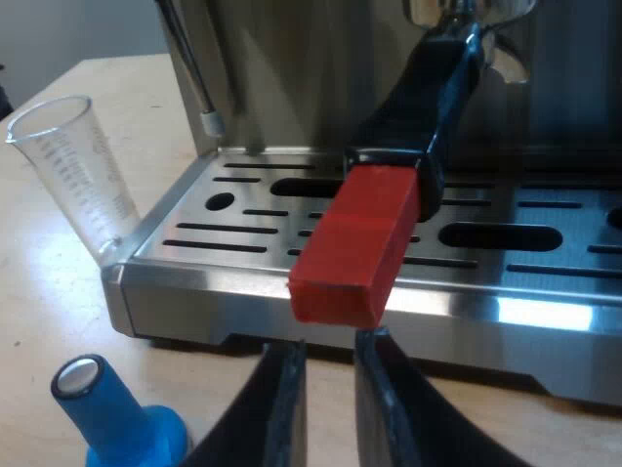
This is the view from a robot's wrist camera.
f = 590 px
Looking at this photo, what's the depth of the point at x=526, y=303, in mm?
253 mm
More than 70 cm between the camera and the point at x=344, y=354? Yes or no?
No
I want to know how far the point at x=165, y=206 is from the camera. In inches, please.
14.9 in
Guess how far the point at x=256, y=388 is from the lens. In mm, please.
92 mm
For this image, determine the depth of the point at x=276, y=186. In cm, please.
37.0 cm
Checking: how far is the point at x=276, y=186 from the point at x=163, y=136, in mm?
257 mm
